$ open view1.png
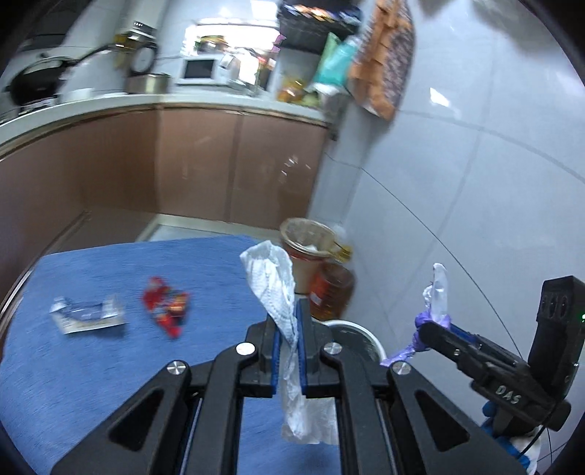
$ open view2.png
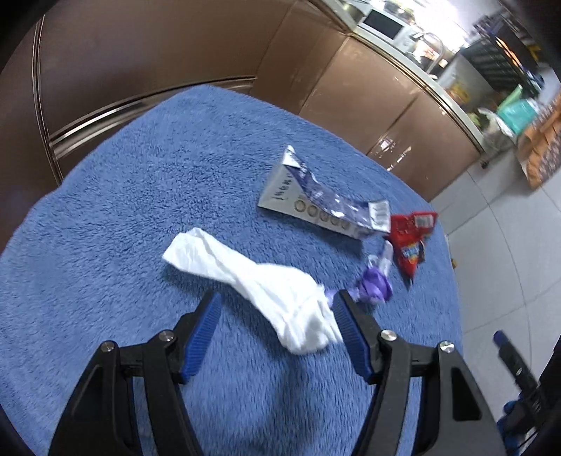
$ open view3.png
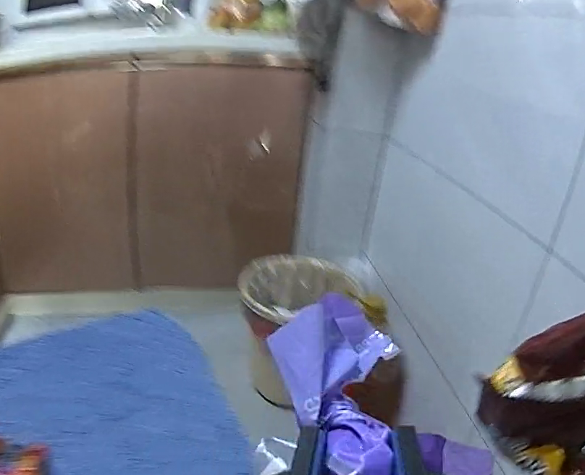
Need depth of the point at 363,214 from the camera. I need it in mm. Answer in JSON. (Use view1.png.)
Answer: {"answer_mm": 904}
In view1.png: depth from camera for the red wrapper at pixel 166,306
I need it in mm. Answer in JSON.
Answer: {"answer_mm": 293}
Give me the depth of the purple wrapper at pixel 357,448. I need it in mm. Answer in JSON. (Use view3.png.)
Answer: {"answer_mm": 109}
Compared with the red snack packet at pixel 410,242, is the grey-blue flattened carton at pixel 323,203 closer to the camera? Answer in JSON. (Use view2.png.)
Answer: {"answer": true}
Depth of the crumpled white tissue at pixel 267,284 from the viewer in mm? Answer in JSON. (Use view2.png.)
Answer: {"answer_mm": 133}
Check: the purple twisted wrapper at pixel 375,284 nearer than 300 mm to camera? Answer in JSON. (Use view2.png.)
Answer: {"answer": true}
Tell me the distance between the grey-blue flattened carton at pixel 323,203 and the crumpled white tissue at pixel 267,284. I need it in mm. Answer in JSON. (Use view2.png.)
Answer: {"answer_mm": 93}
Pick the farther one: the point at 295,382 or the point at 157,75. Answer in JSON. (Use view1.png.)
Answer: {"answer": "point at 157,75"}
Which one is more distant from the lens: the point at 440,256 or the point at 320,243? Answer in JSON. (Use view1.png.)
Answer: {"answer": "point at 320,243"}
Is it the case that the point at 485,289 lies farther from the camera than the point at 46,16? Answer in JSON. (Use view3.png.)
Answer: {"answer": false}
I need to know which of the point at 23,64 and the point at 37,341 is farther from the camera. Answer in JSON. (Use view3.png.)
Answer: {"answer": "point at 23,64"}
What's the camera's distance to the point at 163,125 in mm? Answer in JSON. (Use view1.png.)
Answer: {"answer_mm": 919}
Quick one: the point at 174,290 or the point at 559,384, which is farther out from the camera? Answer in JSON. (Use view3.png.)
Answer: {"answer": "point at 174,290"}
